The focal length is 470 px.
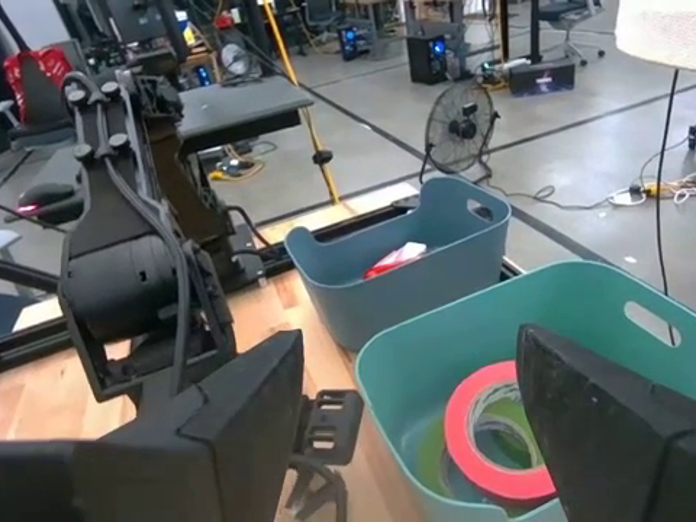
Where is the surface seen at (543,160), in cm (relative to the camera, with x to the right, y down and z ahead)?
(127.1, -65.6, 299.1)

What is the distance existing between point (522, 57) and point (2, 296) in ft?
15.40

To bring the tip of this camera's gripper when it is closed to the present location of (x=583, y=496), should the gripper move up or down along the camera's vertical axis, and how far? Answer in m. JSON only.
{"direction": "down", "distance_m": 0.021}

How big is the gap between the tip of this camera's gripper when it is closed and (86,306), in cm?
22.4

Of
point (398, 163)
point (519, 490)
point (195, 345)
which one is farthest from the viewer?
point (398, 163)

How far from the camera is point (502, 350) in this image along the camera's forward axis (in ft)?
1.61

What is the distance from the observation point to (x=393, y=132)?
13.063ft

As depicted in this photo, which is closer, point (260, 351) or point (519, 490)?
point (260, 351)

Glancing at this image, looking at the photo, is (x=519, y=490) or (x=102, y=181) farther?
(x=519, y=490)

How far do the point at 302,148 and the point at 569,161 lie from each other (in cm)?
217.8

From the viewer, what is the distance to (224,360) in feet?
0.94

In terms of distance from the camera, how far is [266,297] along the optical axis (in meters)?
0.74

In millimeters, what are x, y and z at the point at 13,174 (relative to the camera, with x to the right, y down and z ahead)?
(-3407, -882, 4921)

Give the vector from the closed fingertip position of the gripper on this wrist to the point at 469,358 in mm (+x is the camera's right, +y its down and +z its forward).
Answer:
(110, 82, 373)

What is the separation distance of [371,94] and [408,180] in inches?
95.94

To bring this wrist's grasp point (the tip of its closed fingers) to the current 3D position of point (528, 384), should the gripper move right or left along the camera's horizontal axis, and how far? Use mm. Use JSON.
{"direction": "right", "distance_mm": 22}

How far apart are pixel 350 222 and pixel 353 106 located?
441.5cm

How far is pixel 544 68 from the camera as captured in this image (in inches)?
160.78

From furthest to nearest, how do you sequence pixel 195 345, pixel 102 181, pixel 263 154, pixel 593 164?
pixel 263 154, pixel 593 164, pixel 102 181, pixel 195 345

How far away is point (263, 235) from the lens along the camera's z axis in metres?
0.90

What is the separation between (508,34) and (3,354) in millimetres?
5204

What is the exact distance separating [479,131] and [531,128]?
2.735 ft

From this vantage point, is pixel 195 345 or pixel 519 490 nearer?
pixel 195 345

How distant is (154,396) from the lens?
25.9 cm

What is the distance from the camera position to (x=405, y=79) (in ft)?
17.95

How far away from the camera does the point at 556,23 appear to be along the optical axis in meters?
4.68

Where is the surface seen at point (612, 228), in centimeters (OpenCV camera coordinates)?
(127.1, -15.7, 218.3)
